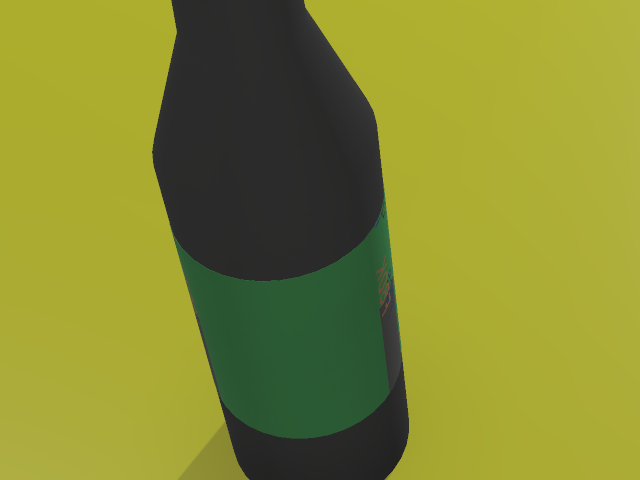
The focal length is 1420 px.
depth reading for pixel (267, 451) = 43.9 centimeters
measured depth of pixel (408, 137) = 56.4 centimeters
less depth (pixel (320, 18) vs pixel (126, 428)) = Pixel (126, 428)
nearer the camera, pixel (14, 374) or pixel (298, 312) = Pixel (298, 312)
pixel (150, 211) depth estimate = 55.3 centimeters
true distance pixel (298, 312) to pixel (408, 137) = 19.6 centimeters
